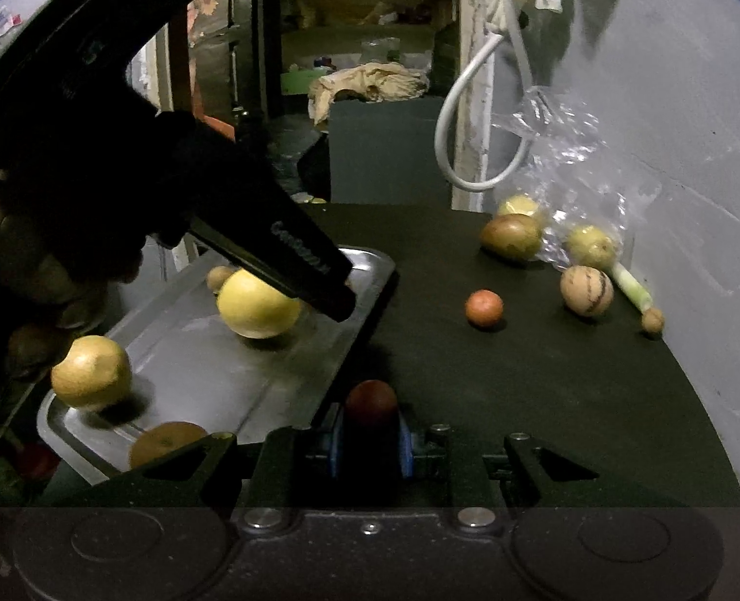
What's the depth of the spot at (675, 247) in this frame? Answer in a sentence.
The camera sees the spot at (675, 247) at a depth of 0.255 m.
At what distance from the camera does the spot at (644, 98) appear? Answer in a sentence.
The range from the camera to the spot at (644, 98) is 0.269 m.
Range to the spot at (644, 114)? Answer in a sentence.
The camera's distance to the spot at (644, 114) comes out to 0.276 m.
